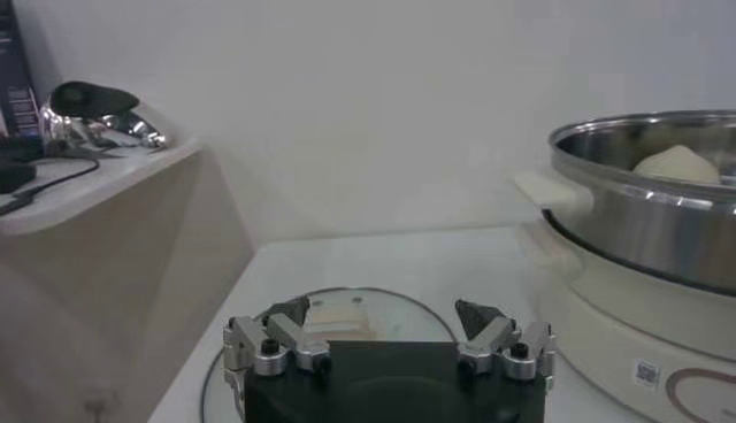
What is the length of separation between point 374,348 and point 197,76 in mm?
629

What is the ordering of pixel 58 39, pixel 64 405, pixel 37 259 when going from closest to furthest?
pixel 58 39 < pixel 37 259 < pixel 64 405

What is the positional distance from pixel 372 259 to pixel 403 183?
0.496 feet

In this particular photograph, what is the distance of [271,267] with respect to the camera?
25.03 inches

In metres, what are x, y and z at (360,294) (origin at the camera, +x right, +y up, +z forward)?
(-0.014, -0.115, 0.537)

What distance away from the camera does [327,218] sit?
71.8 cm

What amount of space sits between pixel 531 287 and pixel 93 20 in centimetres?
80.1

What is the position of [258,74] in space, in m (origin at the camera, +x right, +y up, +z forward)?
(-0.187, 0.232, 0.628)

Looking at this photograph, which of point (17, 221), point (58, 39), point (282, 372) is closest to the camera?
point (282, 372)

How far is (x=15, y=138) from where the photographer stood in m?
0.641

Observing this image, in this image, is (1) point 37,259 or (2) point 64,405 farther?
(2) point 64,405

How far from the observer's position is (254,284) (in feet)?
1.943

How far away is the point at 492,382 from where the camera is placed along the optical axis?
5.49 inches

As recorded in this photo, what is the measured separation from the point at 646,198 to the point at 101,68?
792mm

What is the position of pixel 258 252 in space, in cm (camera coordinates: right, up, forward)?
(-20.3, -7.0, 68.7)

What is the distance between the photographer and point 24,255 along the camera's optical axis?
2.590ft

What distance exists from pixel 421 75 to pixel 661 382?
498 mm

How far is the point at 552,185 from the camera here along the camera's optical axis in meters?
0.329

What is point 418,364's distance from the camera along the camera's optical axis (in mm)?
150

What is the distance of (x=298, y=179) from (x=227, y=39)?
25.7cm

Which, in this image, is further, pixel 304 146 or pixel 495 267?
pixel 304 146

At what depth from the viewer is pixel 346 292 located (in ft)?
1.773

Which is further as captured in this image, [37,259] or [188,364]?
[37,259]
